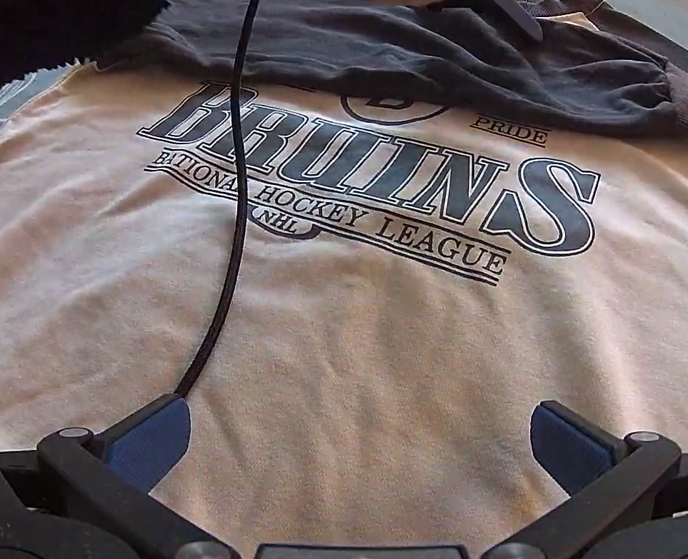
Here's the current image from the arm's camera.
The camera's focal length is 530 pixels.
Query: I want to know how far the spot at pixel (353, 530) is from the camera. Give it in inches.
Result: 5.6 inches
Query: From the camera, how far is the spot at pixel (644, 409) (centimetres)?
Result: 15.4 centimetres
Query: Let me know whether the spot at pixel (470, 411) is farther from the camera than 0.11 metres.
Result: yes
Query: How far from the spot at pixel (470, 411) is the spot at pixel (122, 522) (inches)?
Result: 4.8 inches
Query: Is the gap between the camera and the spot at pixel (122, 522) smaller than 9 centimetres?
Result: yes
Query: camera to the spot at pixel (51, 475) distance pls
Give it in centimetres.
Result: 7.7 centimetres
